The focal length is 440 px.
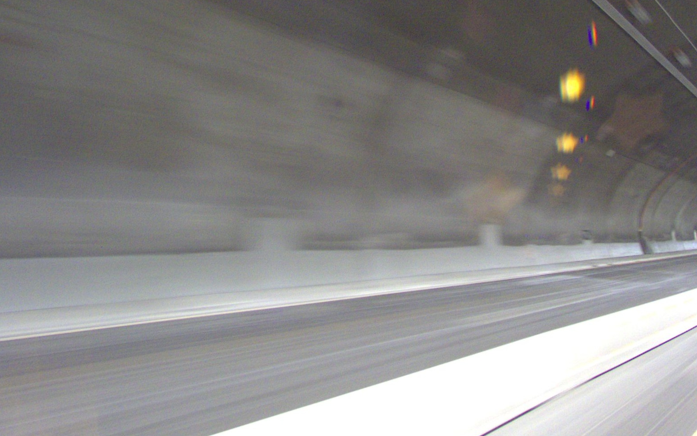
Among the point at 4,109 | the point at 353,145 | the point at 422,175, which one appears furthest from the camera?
the point at 422,175

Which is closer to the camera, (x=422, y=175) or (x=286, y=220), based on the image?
(x=286, y=220)

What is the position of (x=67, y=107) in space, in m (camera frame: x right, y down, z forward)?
(-4.90, -1.86, 7.73)

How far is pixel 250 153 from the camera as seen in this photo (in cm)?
1026

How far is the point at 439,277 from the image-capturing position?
13.6m

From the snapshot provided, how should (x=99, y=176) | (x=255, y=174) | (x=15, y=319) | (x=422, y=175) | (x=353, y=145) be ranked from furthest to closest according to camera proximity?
(x=422, y=175) > (x=353, y=145) > (x=255, y=174) > (x=99, y=176) > (x=15, y=319)

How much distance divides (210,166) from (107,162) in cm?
204

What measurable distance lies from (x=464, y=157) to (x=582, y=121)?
21.0 ft

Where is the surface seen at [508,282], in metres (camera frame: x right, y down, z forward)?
(4.73, 1.85, 13.23)

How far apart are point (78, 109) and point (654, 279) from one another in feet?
53.8

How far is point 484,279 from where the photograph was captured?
14.2 m

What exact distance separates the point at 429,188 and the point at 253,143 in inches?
264

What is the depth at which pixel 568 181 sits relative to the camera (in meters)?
21.2

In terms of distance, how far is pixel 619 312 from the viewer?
27.3ft

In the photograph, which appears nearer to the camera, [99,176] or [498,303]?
[99,176]

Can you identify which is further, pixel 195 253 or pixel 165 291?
pixel 195 253

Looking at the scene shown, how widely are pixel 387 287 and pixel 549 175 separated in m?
12.1

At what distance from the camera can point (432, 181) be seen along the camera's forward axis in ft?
48.6

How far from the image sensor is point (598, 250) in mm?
24343

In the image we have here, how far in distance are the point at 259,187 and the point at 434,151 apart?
20.4 feet

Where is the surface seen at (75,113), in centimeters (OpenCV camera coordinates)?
(-483, -178, 782)

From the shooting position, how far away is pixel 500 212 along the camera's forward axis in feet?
58.7

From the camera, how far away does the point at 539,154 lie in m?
18.2
